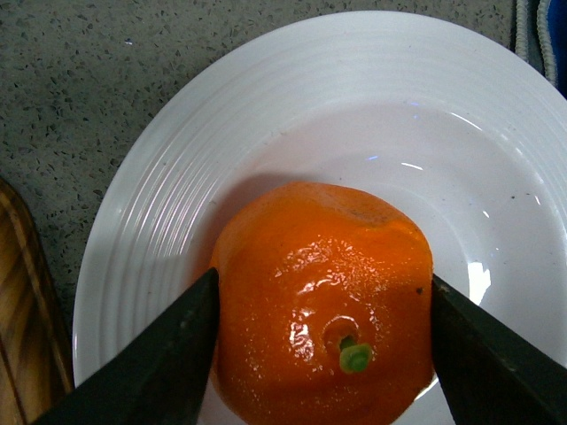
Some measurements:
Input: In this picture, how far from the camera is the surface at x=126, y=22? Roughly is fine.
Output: It's about 5 inches away.
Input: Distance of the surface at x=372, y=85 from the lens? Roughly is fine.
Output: It's about 5 inches away.
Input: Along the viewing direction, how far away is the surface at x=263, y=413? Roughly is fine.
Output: The depth is 3 inches.
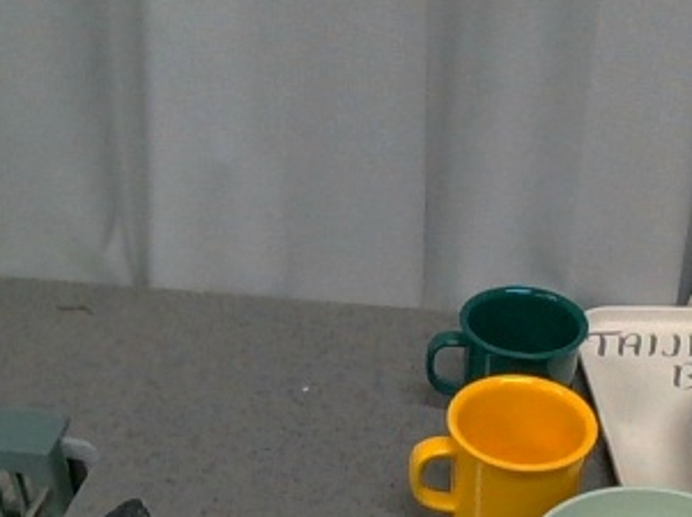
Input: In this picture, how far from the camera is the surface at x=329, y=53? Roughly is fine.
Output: It's about 24 inches away.
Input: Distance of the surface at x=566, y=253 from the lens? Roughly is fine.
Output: It's about 26 inches away.
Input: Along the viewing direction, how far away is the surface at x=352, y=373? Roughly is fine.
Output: The depth is 24 inches.
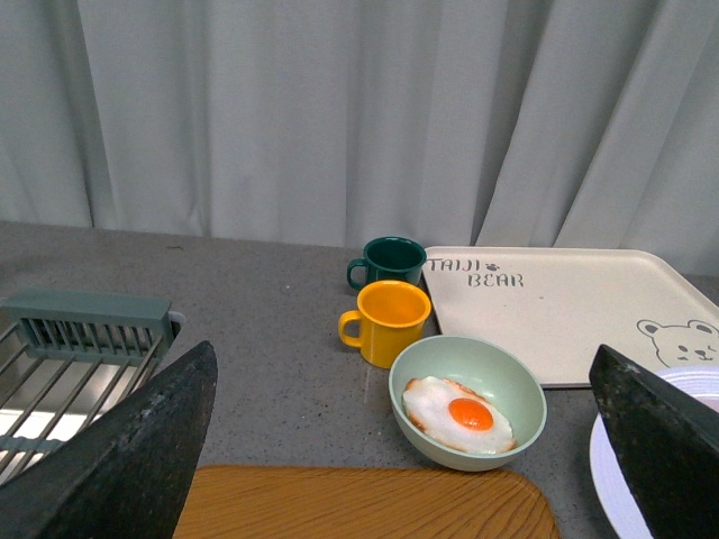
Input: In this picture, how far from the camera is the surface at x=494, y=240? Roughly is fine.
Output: It's about 26 inches away.
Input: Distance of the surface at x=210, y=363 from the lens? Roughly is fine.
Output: It's about 4 inches away.
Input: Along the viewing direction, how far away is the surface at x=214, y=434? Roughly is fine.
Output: The depth is 16 inches.
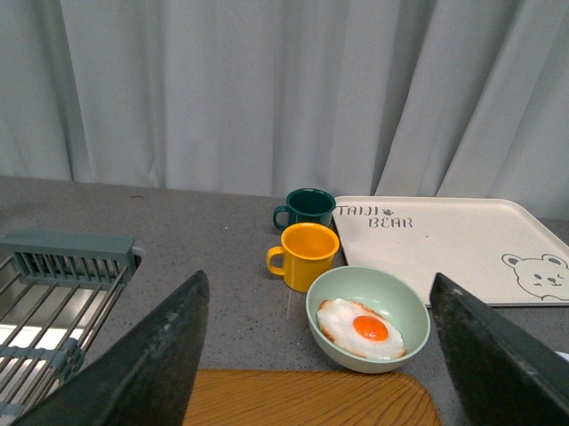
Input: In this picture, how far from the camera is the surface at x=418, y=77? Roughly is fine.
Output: It's about 21 inches away.
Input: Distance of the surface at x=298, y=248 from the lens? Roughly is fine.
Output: It's about 19 inches away.
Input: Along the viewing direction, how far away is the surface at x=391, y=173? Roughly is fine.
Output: The depth is 25 inches.
